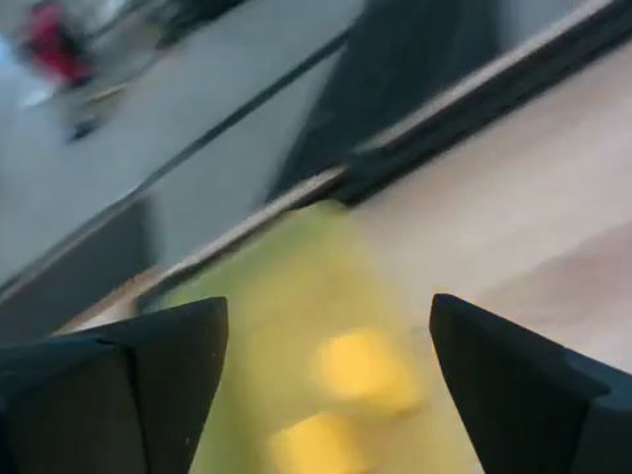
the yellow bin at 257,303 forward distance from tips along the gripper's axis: 0.18 metres
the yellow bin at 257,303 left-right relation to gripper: left
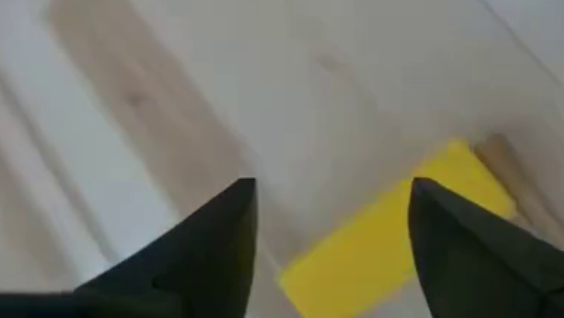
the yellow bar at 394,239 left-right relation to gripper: right
